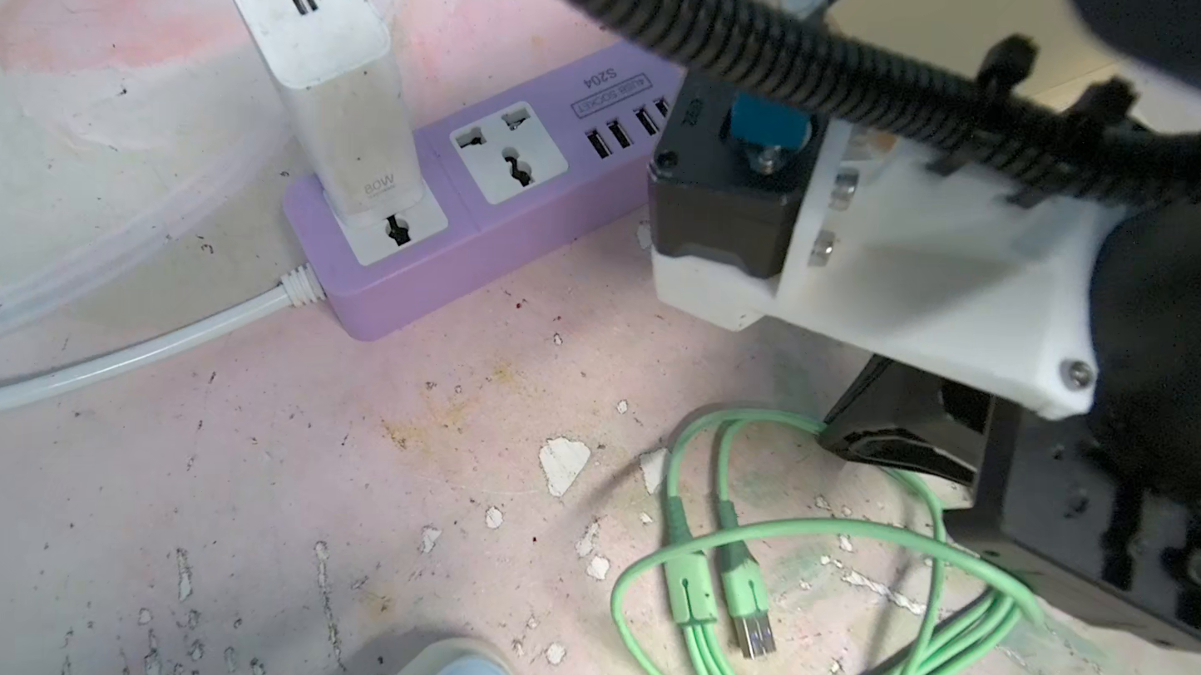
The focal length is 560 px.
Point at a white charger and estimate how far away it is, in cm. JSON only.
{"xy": [328, 61], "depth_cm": 14.7}
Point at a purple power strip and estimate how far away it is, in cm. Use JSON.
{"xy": [466, 235], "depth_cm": 19.4}
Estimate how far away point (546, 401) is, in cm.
21.1
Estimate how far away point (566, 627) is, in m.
0.19
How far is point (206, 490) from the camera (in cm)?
19.3
